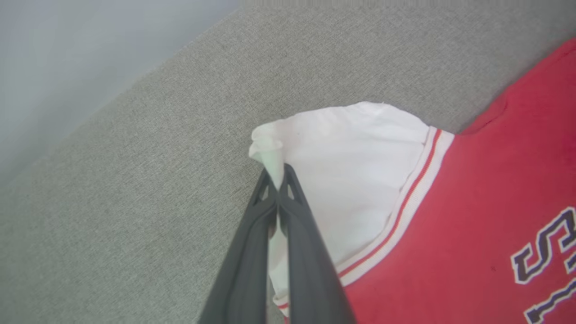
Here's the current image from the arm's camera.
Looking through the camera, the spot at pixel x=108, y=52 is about 31.6 cm away.
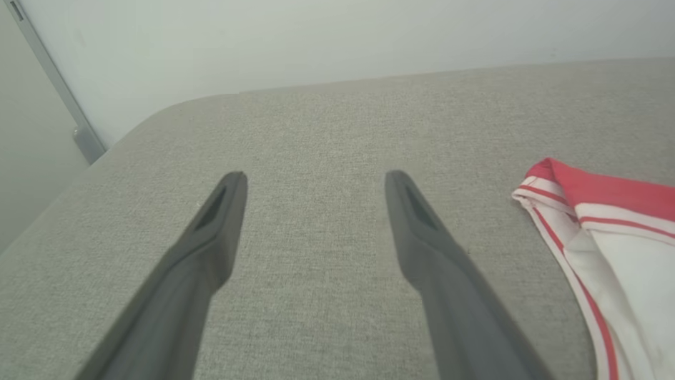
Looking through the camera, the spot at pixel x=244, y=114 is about 42.0 cm away.
